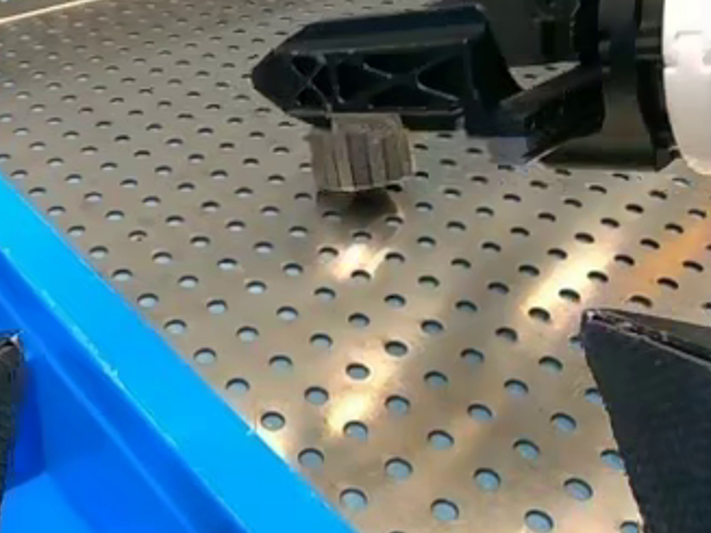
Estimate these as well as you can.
Please report the distance between the lens and the spot at pixel (518,510).
A. 8.0 in B. 17.6 in
A
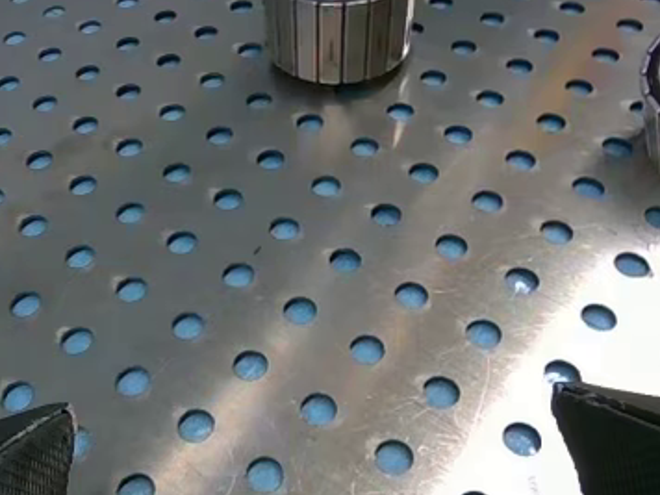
Please report the distance between the lens and the spot at pixel (570,132).
A. 4.8 in B. 7.2 in
B
